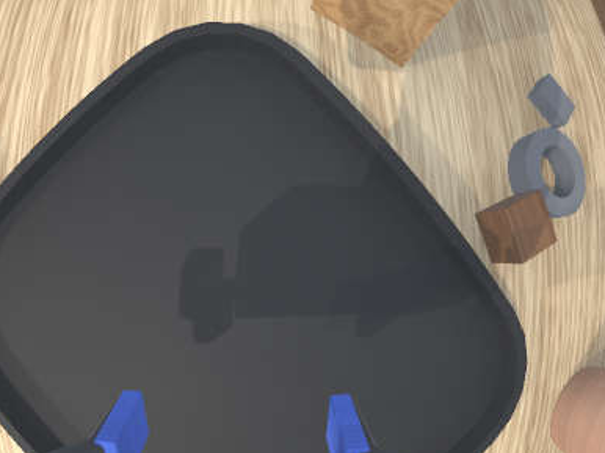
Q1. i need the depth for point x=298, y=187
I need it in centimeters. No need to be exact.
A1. About 18 centimeters.

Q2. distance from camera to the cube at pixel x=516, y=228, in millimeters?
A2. Roughly 169 millimeters.

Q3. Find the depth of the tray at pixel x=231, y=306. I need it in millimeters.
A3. Depth: 173 millimeters.

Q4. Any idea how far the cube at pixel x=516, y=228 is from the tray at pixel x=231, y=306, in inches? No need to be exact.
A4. approx 6 inches

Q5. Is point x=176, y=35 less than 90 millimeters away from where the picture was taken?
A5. No

